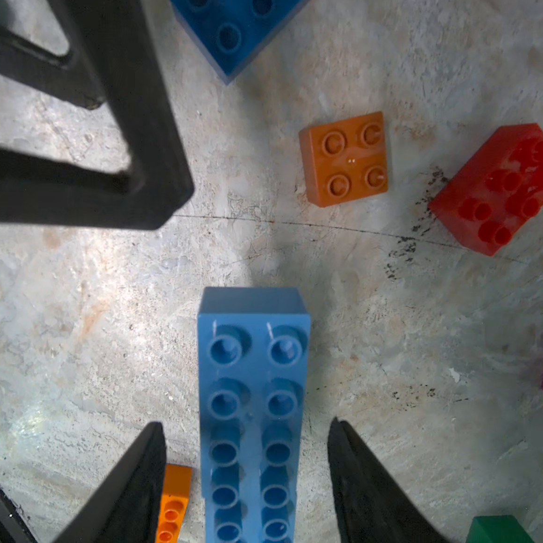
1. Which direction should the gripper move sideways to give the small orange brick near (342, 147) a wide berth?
left
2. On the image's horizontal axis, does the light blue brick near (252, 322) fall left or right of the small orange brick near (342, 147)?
left
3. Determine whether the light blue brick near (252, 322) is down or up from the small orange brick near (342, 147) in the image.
down
